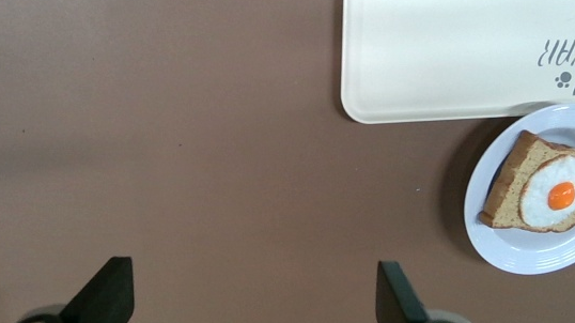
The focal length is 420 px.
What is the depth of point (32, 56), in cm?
39.9
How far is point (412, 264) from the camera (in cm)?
52.4
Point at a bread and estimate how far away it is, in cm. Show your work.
Position in the image: (515, 196)
Opposite edges: (525, 229), (565, 146)
Span in the image = √((565 - 525)² + (229 - 146)²) = 92 px
True span ≈ 10.6 cm
Distance from the camera = focal length · true span / span in the image = 420 · 10.6 / 92 = 48.4 cm
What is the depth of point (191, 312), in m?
0.50
